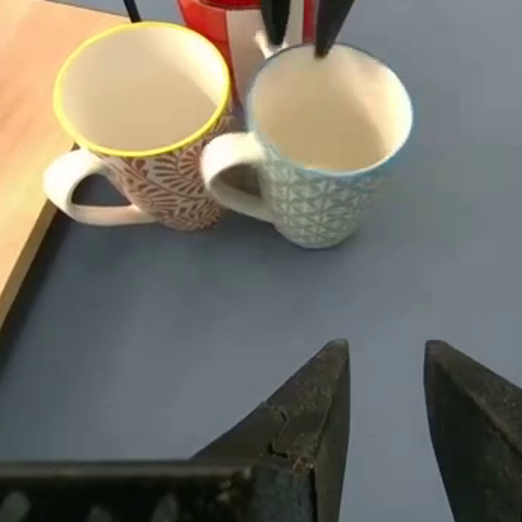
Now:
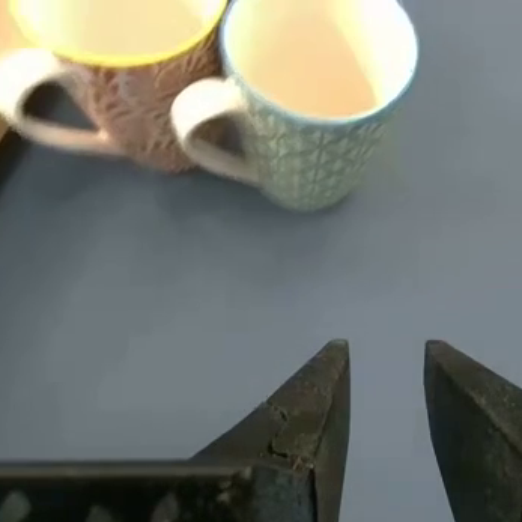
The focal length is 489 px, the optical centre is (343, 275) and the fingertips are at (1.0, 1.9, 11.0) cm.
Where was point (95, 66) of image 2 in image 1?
[128, 157]
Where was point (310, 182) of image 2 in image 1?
[315, 225]
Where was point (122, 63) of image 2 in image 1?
[150, 153]
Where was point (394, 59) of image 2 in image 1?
[392, 120]
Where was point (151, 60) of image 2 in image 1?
[174, 147]
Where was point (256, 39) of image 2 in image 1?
[273, 105]
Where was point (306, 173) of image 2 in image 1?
[312, 216]
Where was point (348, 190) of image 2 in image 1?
[352, 230]
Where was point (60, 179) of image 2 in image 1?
[104, 246]
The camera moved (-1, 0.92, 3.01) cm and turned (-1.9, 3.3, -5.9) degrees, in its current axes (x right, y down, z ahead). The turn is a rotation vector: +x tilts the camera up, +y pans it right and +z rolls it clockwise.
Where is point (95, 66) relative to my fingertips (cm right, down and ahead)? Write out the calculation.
Match in image 1: (128, 157)
Lens distortion: small
Corrected for the turn = (128, 157) rotated by (1.9, -3.3, 5.9) degrees = (106, 112)
Parallax in y = 112 - 66 = 46 px
Pixels from centre = 112 - 275 = -163 px
Depth = (focal length * move down - pixels from centre * move ahead) / parallax = (489 * 0.92 - (-163) * 3.01) / 46 = (449.88 - (-490.63)) / 46 = 940.51 / 46 = 20.4 cm
Right of the camera ~ -10.4 cm
Down from the camera ~ -8.9 cm
From the fingertips = (right, down, depth) - fingertips = (-10.4, -8.9, 20.4) - (1.0, 1.9, 11.0) = (-11.4, -10.8, 9.4) cm
Between the fingers? no
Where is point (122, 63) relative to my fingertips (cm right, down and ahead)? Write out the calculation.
Match in image 1: (150, 153)
Lens distortion: small
Corrected for the turn = (150, 153) rotated by (1.9, -3.3, 5.9) degrees = (130, 111)
Parallax in y = 111 - 63 = 48 px
Pixels from centre = 111 - 275 = -164 px
Depth = (focal length * move down - pixels from centre * move ahead) / parallax = (489 * 0.92 - (-164) * 3.01) / 48 = (449.88 - (-493.64)) / 48 = 943.52 / 48 = 19.7 cm
Right of the camera = (x - centre x) * depth / focal length = (122 - 343) * 19.7 / 489 = -8.9 cm
Down from the camera = (y - centre y) * depth / focal length = (63 - 275) * 19.7 / 489 = -8.5 cm
From the fingertips = (right, down, depth) - fingertips = (-8.9, -8.5, 19.7) - (1.0, 1.9, 11.0) = (-9.9, -10.4, 8.7) cm
Between the fingers? no
